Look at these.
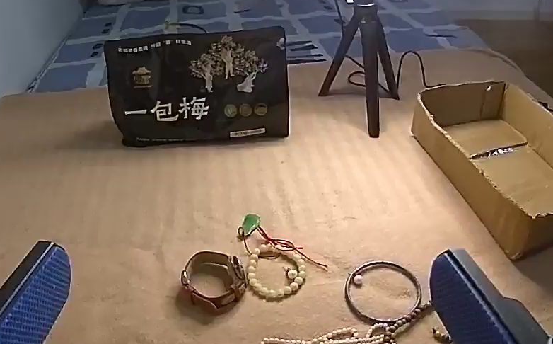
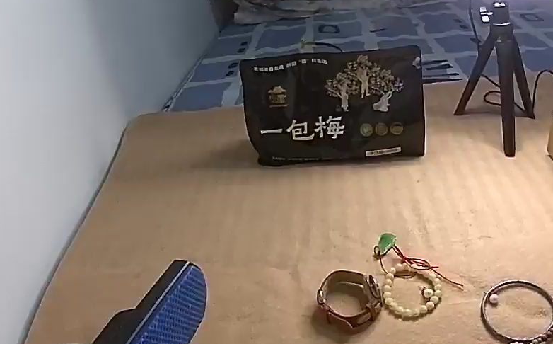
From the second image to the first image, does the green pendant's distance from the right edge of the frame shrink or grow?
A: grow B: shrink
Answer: A
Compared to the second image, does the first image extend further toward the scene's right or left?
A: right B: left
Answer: A
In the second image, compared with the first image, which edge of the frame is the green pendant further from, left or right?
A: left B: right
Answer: A
